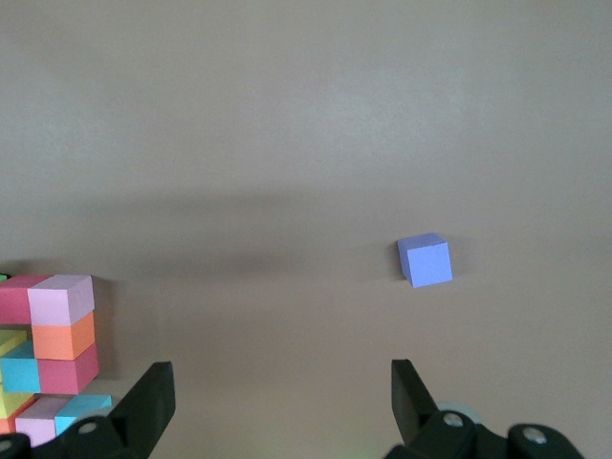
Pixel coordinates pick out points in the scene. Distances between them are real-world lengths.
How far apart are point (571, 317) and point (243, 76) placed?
654mm

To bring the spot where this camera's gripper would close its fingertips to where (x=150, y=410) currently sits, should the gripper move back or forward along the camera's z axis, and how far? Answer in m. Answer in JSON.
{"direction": "back", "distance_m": 0.037}

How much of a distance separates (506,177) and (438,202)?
10.9cm

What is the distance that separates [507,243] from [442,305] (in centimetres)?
14.3

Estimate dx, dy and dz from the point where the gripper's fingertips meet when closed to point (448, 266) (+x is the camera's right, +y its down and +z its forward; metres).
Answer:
(0.213, -0.009, 0.368)

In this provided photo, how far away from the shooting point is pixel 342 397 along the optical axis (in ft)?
2.12

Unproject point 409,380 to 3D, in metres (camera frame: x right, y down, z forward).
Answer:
(0.036, 0.052, 0.130)

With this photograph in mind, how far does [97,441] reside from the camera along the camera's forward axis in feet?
0.32

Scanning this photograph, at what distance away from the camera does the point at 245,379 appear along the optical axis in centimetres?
64.1

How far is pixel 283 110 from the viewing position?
0.55 meters

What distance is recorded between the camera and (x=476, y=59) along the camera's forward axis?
1.750 feet

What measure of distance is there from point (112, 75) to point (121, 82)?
17 mm

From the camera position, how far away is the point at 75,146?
1.854ft

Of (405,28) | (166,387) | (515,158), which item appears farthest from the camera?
(515,158)

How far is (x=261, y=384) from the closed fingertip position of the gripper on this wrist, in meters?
0.53

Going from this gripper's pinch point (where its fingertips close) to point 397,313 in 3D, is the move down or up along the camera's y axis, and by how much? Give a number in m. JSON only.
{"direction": "down", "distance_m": 0.077}

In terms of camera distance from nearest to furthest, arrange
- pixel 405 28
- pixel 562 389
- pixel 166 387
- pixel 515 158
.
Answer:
pixel 166 387 < pixel 405 28 < pixel 515 158 < pixel 562 389

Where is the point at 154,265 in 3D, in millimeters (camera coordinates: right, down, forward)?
(-251, 56, 602)

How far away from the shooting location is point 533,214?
57.7 cm

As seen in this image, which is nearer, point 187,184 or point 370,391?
point 187,184

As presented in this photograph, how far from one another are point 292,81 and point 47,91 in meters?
0.37

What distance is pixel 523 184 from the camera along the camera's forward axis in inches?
22.36

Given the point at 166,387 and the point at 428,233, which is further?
the point at 428,233

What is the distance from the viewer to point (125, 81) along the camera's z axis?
0.55 meters

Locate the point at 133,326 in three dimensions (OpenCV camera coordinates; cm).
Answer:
(-29.6, 16.2, 62.4)

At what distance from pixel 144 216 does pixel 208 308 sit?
0.594 ft

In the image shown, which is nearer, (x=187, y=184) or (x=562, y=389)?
(x=187, y=184)
